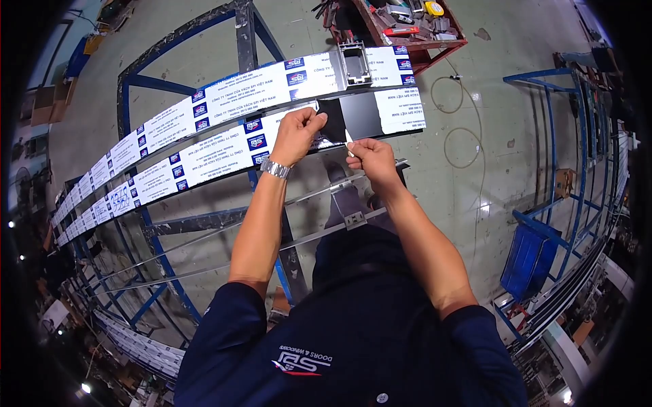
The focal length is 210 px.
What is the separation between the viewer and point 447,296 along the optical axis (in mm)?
273

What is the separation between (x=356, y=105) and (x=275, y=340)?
442 mm

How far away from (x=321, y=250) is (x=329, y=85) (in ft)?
1.38

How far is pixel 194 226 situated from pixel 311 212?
2.885 feet

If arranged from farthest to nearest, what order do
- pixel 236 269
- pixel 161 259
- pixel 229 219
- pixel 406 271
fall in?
pixel 161 259 → pixel 229 219 → pixel 406 271 → pixel 236 269

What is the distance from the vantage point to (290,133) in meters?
0.33

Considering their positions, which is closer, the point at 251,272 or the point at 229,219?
the point at 251,272

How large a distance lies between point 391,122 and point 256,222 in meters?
0.34

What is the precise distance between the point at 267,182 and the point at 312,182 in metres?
0.98

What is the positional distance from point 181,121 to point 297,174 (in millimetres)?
950

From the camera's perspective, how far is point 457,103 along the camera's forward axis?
116.1 cm

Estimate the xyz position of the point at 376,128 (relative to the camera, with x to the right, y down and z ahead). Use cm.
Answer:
(10.4, -14.7, 42.6)

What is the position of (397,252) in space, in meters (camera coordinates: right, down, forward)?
(0.153, 0.124, 0.435)

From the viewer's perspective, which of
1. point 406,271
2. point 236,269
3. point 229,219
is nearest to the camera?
point 236,269

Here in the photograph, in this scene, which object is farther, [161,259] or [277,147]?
[161,259]

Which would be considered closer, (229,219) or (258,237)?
(258,237)

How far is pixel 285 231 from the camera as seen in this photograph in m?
0.58

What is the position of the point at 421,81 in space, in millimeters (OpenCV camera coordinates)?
(607, -759, 1120)

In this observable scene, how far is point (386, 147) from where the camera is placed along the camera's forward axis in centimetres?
39.3

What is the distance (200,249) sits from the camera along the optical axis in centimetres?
149.7

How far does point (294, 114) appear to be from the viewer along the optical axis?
1.117ft

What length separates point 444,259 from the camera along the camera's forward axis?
29.1 cm

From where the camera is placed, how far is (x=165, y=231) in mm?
549
